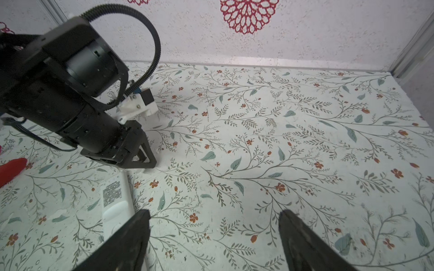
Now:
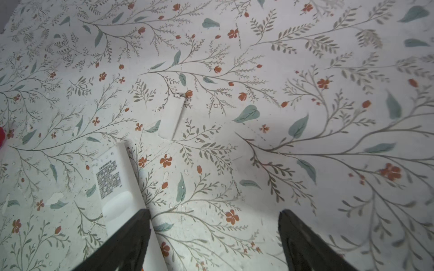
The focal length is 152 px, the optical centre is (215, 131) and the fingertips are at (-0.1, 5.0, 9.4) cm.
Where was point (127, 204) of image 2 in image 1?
[123, 209]
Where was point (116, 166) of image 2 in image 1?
[119, 185]
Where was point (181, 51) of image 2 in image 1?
[173, 120]
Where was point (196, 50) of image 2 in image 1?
[183, 120]
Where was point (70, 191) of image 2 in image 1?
[74, 207]
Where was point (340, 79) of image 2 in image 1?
[257, 140]
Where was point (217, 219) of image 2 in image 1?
[184, 220]
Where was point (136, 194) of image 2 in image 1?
[130, 204]
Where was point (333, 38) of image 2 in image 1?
[255, 120]
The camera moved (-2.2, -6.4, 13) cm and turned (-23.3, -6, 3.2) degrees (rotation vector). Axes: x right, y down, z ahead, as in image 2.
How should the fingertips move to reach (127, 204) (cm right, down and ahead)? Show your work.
Same point in image 1: (123, 209)
Lens distortion: small
Without the rotation = (123, 209) rotated by (23.3, 6, -3.2) degrees = (154, 143)
Parallax in y = 143 − 204 = -61 px
Pixels from centre = 143 − 131 = 12 px
Depth = (focal length × move down − pixels from centre × move ahead) ÷ parallax = (152 × (-6.4) − 12 × 13) ÷ (-61) = (-972.8 − 156) ÷ (-61) = -1128.8 ÷ (-61) = 18.5 cm
Right of the camera ≈ -10.7 cm
Down from the camera ≈ 8.3 cm
From the fingertips = (right, down, depth) − fingertips = (-10.7, 8.3, 18.5) − (-0.1, 5.0, 9.4) = (-10.6, 3.3, 9.1) cm
Between the fingers? no
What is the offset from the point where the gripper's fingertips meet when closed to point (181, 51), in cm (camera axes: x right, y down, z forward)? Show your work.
Same point in image 1: (173, 120)
Lens distortion: small
Without the rotation = (173, 120) rotated by (23.3, 6, -3.2) degrees = (184, 56)
Parallax in y = 56 − 51 = 5 px, too small to triangulate
Estimated depth ≈ 24.5 cm
Right of the camera ≈ -5.5 cm
Down from the camera ≈ -12.0 cm
From the fingertips = (right, down, depth) − fingertips = (-5.5, -12.0, 24.5) − (-0.1, 5.0, 9.4) = (-5.4, -17.0, 15.1) cm
Between the fingers? no
